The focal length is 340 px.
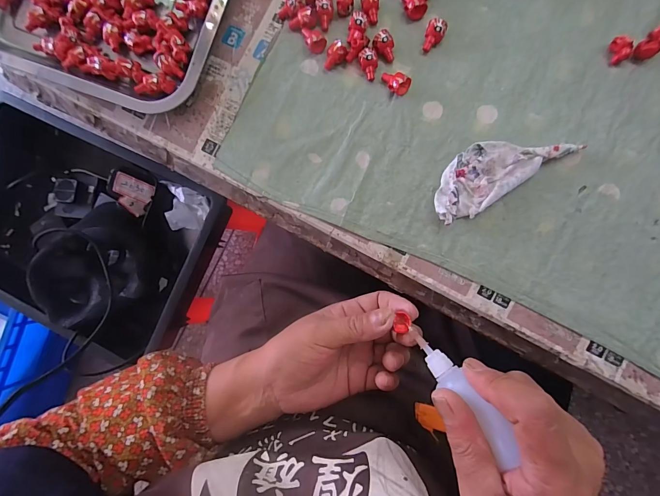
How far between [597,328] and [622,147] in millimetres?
151

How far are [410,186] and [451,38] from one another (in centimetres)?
13.7

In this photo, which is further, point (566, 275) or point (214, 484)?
point (566, 275)

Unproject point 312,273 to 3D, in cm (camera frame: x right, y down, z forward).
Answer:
(-2.1, 3.2, 41.8)

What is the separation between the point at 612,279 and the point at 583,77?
172 mm

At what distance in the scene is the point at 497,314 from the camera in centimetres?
28.5

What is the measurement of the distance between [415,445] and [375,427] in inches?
1.45

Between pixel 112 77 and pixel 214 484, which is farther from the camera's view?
pixel 112 77

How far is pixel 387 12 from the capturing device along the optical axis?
0.308 metres

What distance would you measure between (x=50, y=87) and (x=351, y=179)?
0.329 meters

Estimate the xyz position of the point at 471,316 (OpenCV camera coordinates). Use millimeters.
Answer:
(127, 61, 302)

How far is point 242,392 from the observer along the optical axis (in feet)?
0.903

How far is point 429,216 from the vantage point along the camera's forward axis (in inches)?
11.56

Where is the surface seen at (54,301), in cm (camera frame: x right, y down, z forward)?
(-44.8, 8.7, 54.6)

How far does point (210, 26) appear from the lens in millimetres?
307

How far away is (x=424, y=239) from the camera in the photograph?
11.60 inches

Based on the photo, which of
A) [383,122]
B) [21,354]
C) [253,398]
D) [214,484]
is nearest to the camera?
[214,484]

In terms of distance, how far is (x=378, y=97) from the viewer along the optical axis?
30.6cm

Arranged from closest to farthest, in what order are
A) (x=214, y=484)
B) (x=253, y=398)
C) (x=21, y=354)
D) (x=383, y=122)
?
1. (x=214, y=484)
2. (x=253, y=398)
3. (x=383, y=122)
4. (x=21, y=354)

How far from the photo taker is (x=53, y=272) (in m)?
0.560

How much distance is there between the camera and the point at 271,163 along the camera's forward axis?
31.1cm

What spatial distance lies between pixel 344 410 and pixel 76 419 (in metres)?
0.230

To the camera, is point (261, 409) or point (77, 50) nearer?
point (261, 409)
